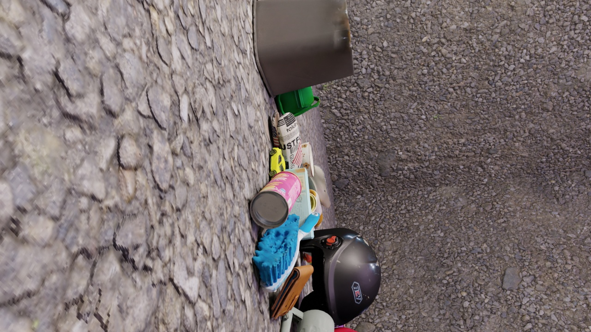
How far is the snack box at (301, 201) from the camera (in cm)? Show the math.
Opposite edges: (297, 168), (304, 239)
Physical size across the view ≈ 17.4 cm
Size in the image = sqrt((304 - 297)^2 + (239 - 168)^2) = 71 px
Focal length ≈ 420 px
Depth = focal length * physical size / size in the image = 420 * 17.4 / 71 = 102.9 cm
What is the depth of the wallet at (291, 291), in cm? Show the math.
Opposite edges: (305, 265), (275, 319)
Physical size across the view ≈ 12.5 cm
Size in the image = sqrt((305 - 275)^2 + (319 - 265)^2) = 62 px
Depth = focal length * physical size / size in the image = 420 * 12.5 / 62 = 84.7 cm
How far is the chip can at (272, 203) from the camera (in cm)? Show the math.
Opposite edges: (299, 178), (255, 223)
Physical size across the view ≈ 12.2 cm
Size in the image = sqrt((299 - 255)^2 + (223 - 178)^2) = 63 px
Depth = focal length * physical size / size in the image = 420 * 12.2 / 63 = 81.3 cm
